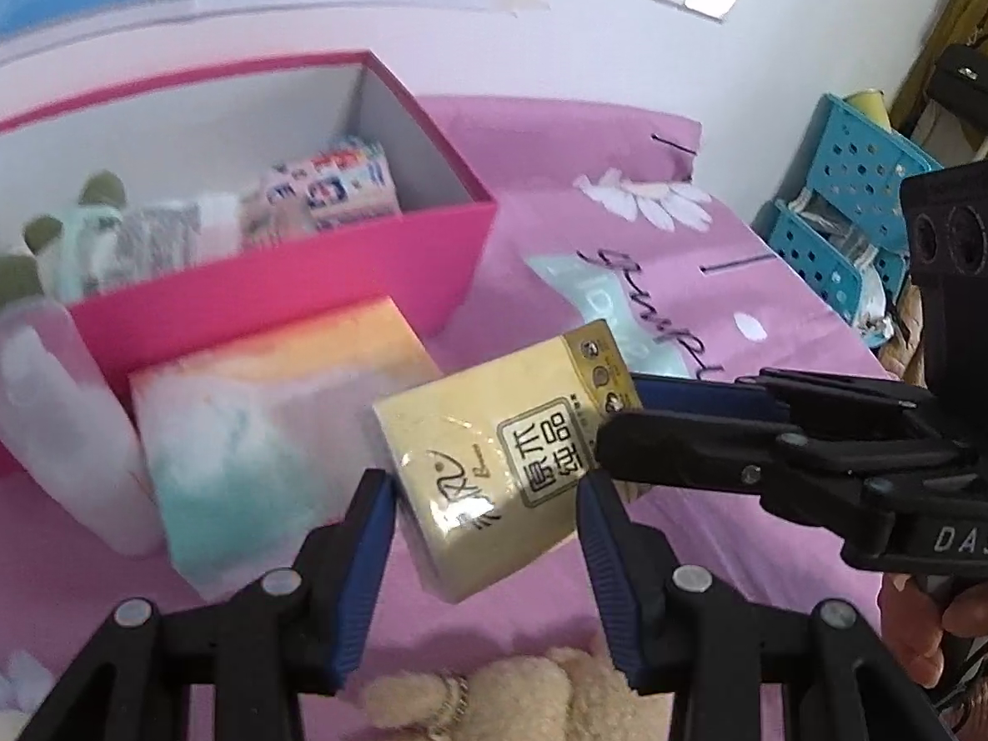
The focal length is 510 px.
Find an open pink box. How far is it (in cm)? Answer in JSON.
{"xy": [306, 266], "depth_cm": 18.8}
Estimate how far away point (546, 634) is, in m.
0.194
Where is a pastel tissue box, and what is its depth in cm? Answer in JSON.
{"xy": [273, 416], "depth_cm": 17.0}
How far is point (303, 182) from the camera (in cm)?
24.8
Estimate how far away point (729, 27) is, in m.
0.431
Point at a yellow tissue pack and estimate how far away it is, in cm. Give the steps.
Pixel: (489, 483)
Opposite edges: (484, 363), (552, 548)
Apparent span = √((552 - 484)² + (548 - 363)²) = 197 px
Actual span ≈ 4.9 cm
Depth = focal length × actual span / apparent span = 510 × 4.9 / 197 = 12.7 cm
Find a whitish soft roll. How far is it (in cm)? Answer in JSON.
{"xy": [56, 416], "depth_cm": 11.3}
